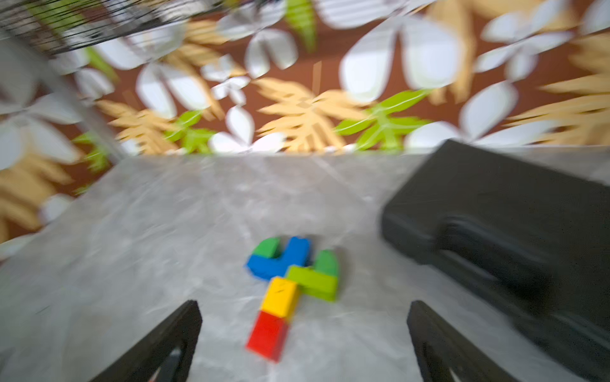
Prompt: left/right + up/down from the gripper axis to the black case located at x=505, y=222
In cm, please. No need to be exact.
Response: Aligning the claw with the black case located at x=505, y=222 in the end effector's frame takes 22 cm right and 4 cm down.

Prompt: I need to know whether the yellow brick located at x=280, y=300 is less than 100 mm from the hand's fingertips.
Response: no

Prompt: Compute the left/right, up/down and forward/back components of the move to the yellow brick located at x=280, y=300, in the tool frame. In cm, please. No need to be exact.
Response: Move 3 cm left, 14 cm down and 11 cm forward.

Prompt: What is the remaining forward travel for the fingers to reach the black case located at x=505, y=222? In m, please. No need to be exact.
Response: About 0.13 m, forward only.

